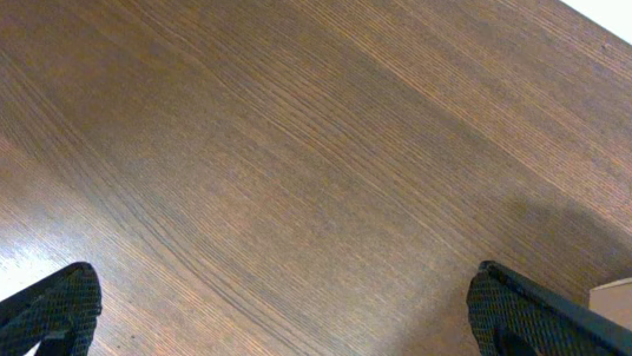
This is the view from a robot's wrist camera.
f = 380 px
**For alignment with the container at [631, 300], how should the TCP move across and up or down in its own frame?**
right by 11.1 in; down by 7.1 in

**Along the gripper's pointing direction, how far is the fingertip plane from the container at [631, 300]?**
6.2 in

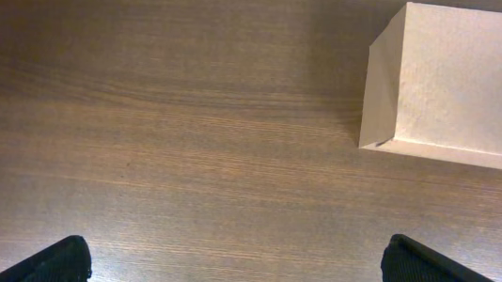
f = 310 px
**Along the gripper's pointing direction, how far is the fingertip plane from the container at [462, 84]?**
7.9 in

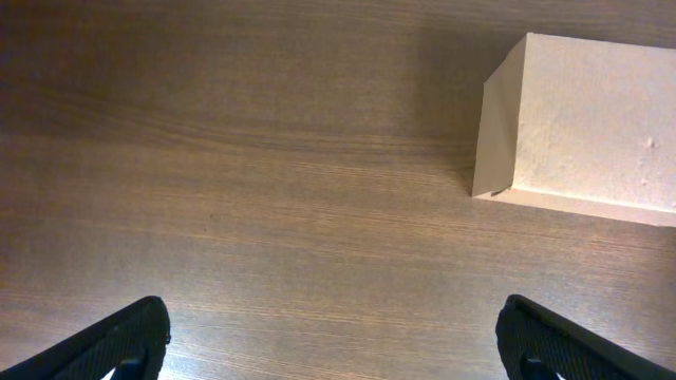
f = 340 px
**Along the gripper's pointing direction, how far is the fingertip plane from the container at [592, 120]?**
7.9 in

